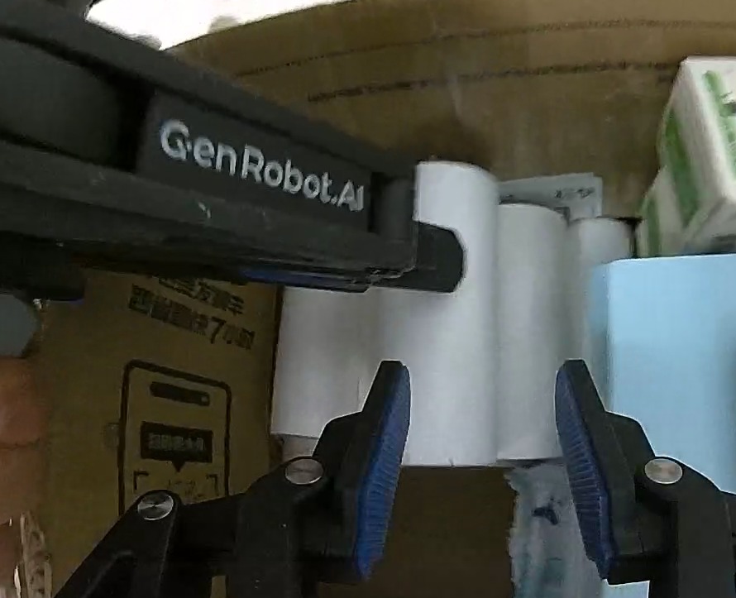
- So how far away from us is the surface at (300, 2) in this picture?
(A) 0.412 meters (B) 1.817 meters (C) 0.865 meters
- (A)
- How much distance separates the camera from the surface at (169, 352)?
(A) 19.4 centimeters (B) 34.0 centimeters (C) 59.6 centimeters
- (A)
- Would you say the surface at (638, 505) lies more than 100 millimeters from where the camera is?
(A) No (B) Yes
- (A)
